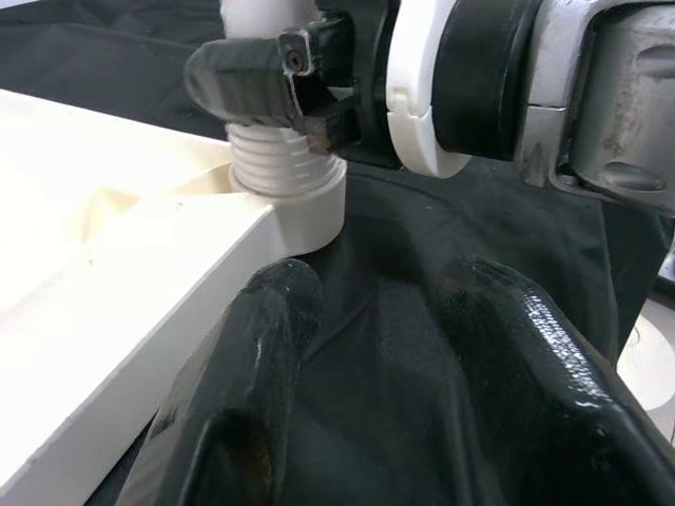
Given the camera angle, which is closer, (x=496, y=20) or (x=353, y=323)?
(x=496, y=20)

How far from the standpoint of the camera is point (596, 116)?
93 mm

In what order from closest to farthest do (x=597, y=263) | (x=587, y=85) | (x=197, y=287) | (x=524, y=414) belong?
(x=524, y=414)
(x=587, y=85)
(x=197, y=287)
(x=597, y=263)

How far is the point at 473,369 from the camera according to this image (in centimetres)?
7.9

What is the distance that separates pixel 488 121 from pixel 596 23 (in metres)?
0.03

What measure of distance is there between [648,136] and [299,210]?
0.13 m

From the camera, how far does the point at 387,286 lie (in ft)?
0.68

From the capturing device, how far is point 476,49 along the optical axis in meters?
0.10

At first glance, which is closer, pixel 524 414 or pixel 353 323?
pixel 524 414

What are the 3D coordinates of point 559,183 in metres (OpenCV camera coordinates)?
(0.053, -0.017, 0.104)

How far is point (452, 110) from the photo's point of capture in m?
0.11

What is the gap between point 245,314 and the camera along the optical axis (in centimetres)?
7.0

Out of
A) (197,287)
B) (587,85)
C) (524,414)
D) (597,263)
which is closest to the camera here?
(524,414)

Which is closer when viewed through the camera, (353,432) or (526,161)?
(526,161)

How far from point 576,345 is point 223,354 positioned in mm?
52

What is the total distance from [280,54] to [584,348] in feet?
0.31

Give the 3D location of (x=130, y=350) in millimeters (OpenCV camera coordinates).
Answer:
(-61, 29, 125)

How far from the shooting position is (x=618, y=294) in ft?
0.74

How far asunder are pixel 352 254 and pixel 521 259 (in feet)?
0.30

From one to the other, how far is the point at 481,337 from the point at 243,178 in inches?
5.43

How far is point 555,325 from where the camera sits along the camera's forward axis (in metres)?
0.07

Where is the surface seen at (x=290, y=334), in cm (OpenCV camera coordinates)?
(-0.9, 1.4, 7.5)

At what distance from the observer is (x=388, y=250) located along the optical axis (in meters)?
0.23
